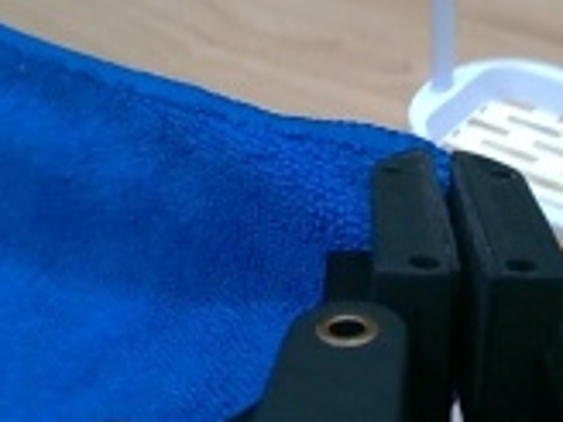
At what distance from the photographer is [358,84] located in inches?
12.44

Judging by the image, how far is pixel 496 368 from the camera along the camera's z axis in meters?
0.076

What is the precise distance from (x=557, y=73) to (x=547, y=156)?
0.035m

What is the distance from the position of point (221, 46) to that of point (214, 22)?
2.7cm

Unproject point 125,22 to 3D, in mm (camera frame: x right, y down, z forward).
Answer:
(-79, -97, 394)

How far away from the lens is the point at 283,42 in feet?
1.159

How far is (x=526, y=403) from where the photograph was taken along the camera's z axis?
7.7 cm

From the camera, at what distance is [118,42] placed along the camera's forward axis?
37.7 centimetres

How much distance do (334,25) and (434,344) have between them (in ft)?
0.986

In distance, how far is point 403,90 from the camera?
0.307 metres

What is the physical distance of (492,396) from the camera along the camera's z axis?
0.077m

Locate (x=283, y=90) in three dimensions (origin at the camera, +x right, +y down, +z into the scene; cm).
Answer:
(0.2, -5.2, 32.1)

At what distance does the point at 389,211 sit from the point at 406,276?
1.6 centimetres

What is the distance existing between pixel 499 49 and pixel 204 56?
0.447 feet

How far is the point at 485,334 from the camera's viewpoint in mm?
75

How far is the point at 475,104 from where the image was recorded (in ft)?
0.864

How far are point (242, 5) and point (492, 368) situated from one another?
1.122 ft

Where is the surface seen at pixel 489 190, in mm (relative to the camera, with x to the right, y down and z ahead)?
(27, -3, 94)
